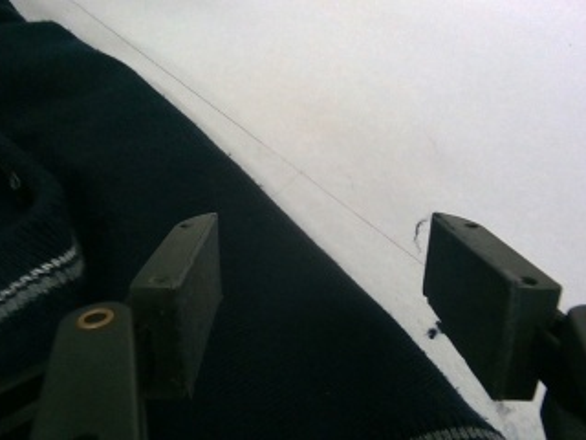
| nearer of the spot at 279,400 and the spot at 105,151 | the spot at 279,400 |
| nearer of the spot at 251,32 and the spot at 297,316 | the spot at 297,316 |
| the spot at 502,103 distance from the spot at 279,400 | 0.192 m |
